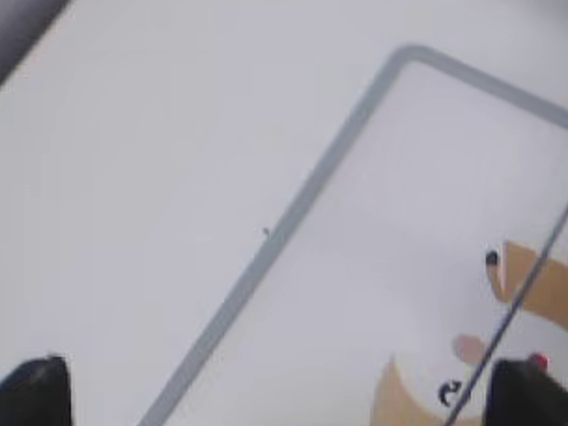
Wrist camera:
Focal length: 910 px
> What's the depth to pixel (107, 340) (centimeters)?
Estimated at 35.6 centimeters.
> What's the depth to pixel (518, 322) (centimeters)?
Estimated at 33.8 centimeters.
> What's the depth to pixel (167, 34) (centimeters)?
Estimated at 40.8 centimeters.
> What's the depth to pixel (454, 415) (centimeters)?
Estimated at 32.6 centimeters.
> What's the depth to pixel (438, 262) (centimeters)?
Estimated at 35.0 centimeters.
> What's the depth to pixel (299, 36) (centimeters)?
Estimated at 39.9 centimeters.
